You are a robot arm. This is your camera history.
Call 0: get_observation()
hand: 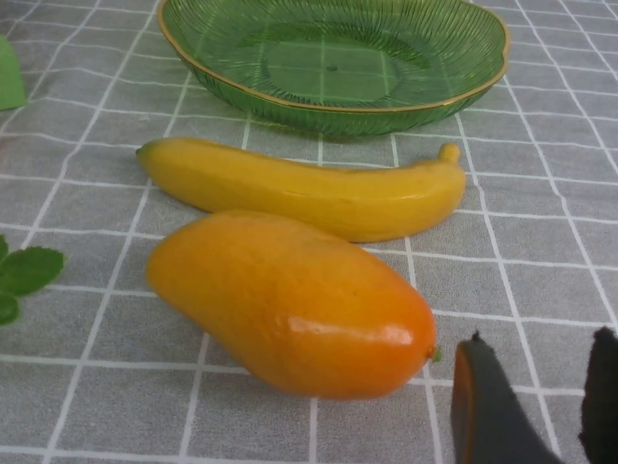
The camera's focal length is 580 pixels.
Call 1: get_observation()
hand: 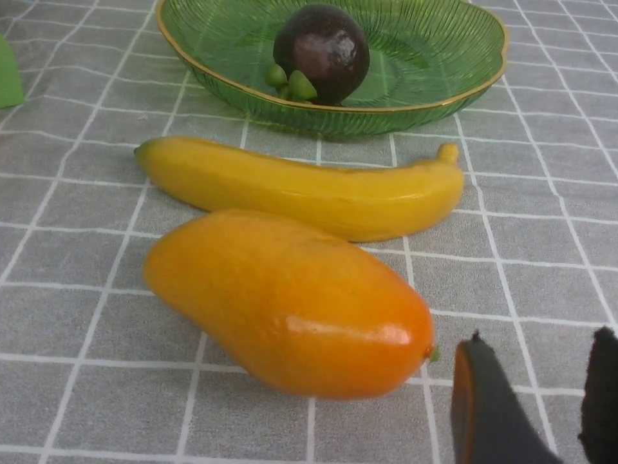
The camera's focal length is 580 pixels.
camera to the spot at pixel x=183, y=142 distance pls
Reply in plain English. Roughly 0.307 m.
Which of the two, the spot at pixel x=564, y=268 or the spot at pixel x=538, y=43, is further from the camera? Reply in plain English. That would be the spot at pixel x=538, y=43.
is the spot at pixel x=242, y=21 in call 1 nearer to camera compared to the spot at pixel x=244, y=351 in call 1 No
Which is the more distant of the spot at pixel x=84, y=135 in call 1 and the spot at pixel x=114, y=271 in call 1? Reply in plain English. The spot at pixel x=84, y=135 in call 1.
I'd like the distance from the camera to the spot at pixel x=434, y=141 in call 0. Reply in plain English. I'd say 0.380 m.
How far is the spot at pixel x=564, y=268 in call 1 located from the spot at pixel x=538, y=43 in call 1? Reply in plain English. The distance is about 0.274 m.
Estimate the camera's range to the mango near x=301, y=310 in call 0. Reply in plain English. It's roughly 0.199 m from the lens.
